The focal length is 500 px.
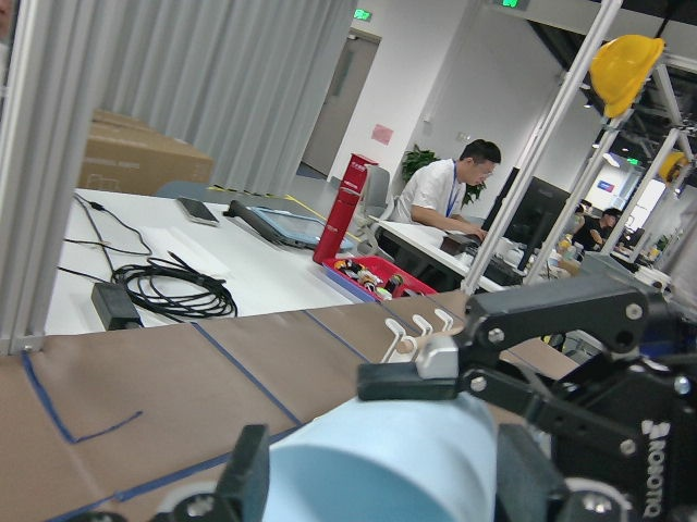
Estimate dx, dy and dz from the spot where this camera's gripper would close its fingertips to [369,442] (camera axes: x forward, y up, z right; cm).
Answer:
(-0.2, 0.1, -0.7)

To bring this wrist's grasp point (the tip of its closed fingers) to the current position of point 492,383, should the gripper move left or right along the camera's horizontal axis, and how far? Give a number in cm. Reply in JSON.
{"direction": "right", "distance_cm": 3.8}

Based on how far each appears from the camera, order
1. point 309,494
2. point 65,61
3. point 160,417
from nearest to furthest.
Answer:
point 309,494
point 65,61
point 160,417

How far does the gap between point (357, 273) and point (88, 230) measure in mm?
657

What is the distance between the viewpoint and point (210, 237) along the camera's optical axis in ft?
4.188

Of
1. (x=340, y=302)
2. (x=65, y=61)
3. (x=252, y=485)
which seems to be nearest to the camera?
(x=252, y=485)

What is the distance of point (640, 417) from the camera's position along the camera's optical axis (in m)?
0.185

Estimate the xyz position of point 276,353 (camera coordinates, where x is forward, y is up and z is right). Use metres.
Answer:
(0.747, -0.134, -0.111)

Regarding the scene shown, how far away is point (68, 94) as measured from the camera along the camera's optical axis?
0.437 meters

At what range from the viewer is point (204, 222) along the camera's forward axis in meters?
1.343

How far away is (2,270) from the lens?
1.544 ft

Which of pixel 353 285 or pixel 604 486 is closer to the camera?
pixel 604 486

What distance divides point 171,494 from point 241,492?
1.315 ft

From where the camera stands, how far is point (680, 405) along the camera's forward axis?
0.599 ft

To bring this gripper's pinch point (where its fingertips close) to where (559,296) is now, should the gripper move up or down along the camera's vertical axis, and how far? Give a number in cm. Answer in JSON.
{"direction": "up", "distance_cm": 4.5}

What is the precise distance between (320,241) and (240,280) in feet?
1.151

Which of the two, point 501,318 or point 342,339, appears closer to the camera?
point 501,318

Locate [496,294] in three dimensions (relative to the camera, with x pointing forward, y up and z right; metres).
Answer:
(0.200, -0.012, 0.057)

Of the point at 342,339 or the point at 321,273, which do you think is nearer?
the point at 342,339

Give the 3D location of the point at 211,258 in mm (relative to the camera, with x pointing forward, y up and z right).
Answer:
(1151, 11, -317)

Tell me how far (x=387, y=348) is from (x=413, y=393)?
745 millimetres

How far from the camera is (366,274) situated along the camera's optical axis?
1.380m

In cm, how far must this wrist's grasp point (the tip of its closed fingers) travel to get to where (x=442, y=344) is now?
4.6

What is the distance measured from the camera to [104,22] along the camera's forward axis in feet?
1.418

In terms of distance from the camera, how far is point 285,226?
1.522 m

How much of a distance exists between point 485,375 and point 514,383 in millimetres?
11

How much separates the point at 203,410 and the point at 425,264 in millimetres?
1720
